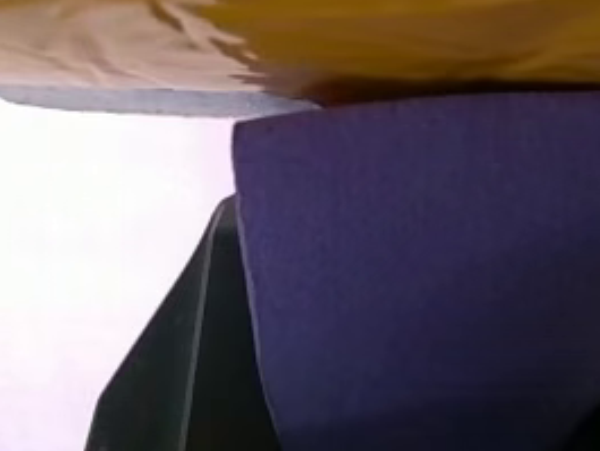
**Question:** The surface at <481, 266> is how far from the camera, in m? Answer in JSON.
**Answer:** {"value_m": 0.062}

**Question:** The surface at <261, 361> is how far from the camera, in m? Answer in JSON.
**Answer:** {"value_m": 0.064}

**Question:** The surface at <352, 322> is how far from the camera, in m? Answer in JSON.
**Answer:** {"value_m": 0.063}

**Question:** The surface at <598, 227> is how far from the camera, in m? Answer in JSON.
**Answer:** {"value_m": 0.061}

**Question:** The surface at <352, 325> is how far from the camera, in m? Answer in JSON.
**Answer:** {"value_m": 0.063}

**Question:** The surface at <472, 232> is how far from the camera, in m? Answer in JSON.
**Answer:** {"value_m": 0.061}

